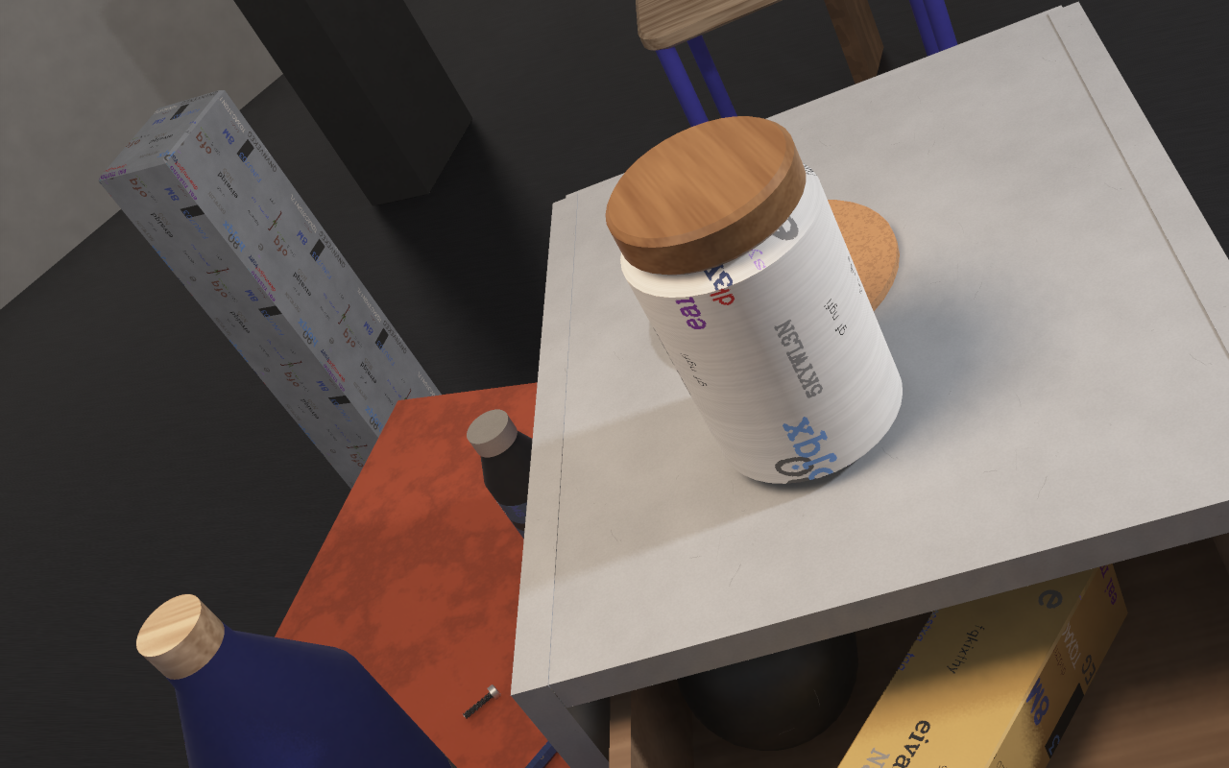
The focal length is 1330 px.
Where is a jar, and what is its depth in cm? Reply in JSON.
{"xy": [756, 299], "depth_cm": 40.6}
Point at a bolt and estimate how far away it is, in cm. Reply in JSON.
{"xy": [483, 701], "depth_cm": 85.5}
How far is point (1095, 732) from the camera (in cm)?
45.0
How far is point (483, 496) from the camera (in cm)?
101.4
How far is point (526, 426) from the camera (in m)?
1.054
